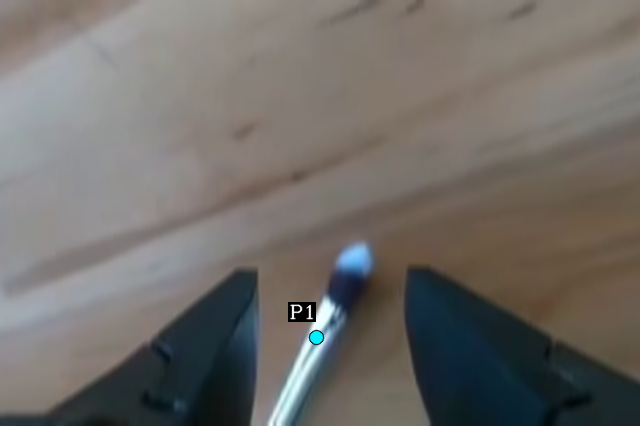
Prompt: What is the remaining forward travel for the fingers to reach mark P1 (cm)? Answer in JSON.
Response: {"result_cm": 0.7}

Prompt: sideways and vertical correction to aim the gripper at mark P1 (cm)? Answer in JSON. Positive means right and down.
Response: {"right_cm": -0.4, "down_cm": 1.6}

